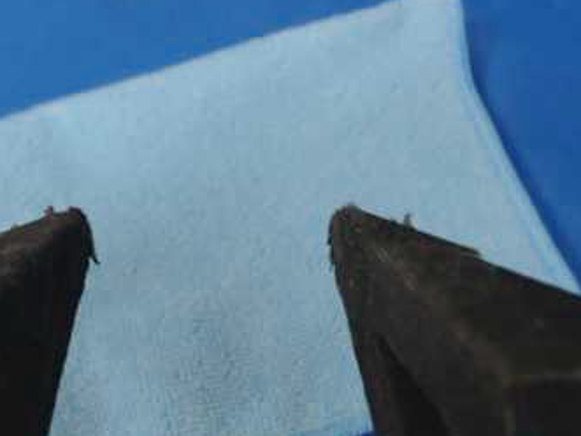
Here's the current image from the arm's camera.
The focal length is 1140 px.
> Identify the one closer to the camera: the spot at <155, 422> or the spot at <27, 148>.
The spot at <155, 422>.
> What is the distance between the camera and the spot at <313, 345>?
33.4 centimetres.
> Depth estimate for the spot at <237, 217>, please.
35.9 centimetres.
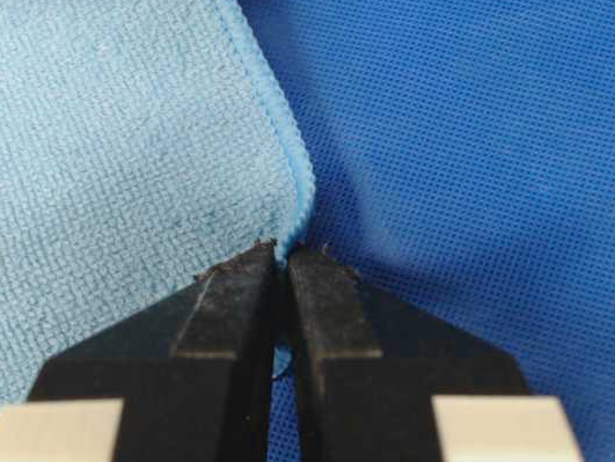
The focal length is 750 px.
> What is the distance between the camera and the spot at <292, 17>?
15.7 centimetres.
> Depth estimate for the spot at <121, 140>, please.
16.8 centimetres.
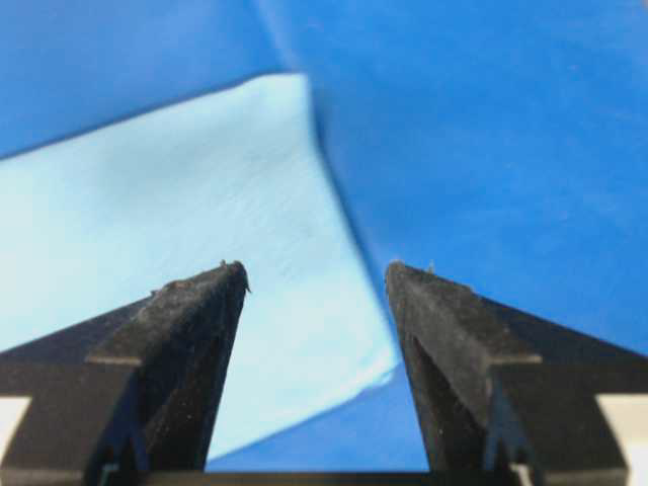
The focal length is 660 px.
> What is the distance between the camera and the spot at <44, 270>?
26.2 centimetres.
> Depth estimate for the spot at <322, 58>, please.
29.3 centimetres.
